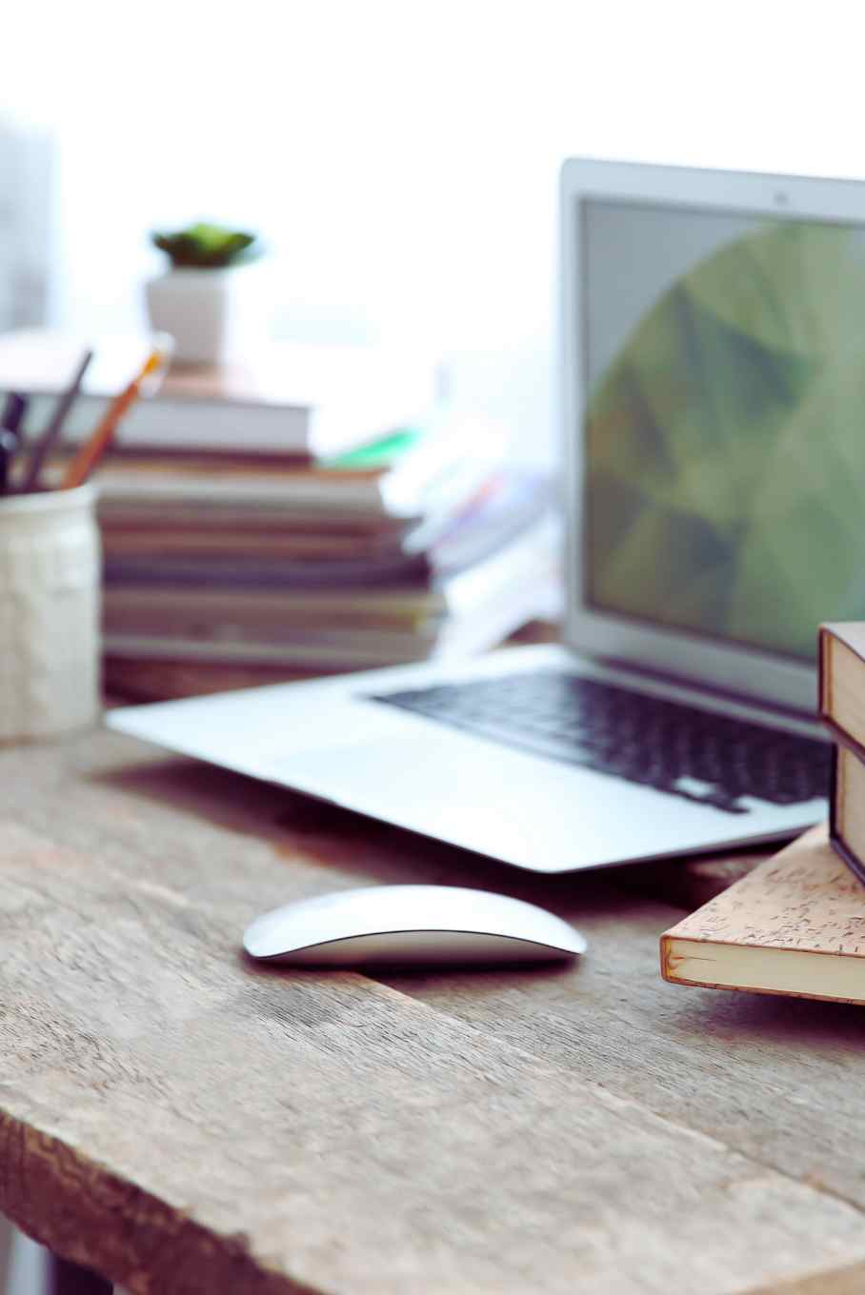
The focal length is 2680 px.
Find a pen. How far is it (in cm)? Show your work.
Pixel: (54, 427)
Endpoints: (24, 491), (90, 351)
Apparent span = √((90 - 24)² + (491 - 351)²) = 155 px
Actual span ≈ 6.7 cm
Distance from the camera = focal length · actual span / apparent span = 2680 · 6.7 / 155 = 115.8 cm
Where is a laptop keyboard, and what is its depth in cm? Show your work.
Pixel: (633, 737)
Endpoints: (372, 698), (826, 780)
Apparent span = √((826 - 372)² + (780 - 698)²) = 461 px
Actual span ≈ 18.5 cm
Distance from the camera = focal length · actual span / apparent span = 2680 · 18.5 / 461 = 107.5 cm
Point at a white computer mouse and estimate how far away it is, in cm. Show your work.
Pixel: (410, 930)
Endpoints: (244, 932), (577, 932)
Apparent span = 577 - 244 = 333 px
Actual span ≈ 11.0 cm
Distance from the camera = focal length · actual span / apparent span = 2680 · 11.0 / 333 = 88.5 cm
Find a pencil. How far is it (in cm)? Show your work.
Pixel: (108, 427)
Endpoints: (65, 488), (159, 349)
Apparent span = √((159 - 65)² + (488 - 349)²) = 168 px
Actual span ≈ 7.3 cm
Distance from the camera = focal length · actual span / apparent span = 2680 · 7.3 / 168 = 116.5 cm
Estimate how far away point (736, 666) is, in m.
1.125
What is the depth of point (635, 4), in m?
1.335
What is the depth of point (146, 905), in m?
0.946
